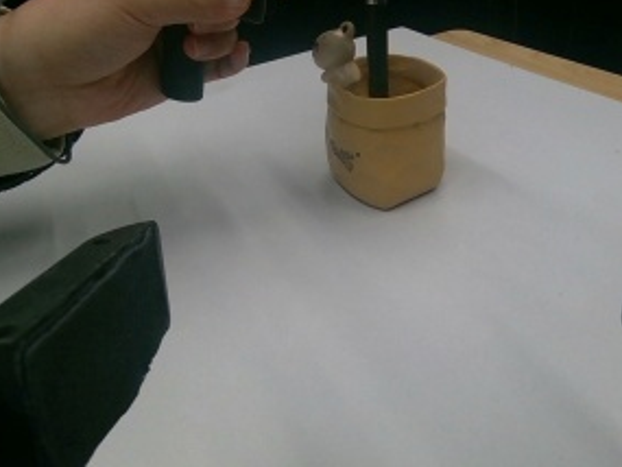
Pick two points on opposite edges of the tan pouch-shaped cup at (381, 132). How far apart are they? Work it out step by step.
Physical size ≈ 7.5 cm
Opposite edges: (326, 132), (444, 132)
Apparent size = 444 - 326 = 118 px
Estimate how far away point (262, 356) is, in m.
0.221
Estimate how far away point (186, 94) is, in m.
0.282
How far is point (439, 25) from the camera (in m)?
1.345
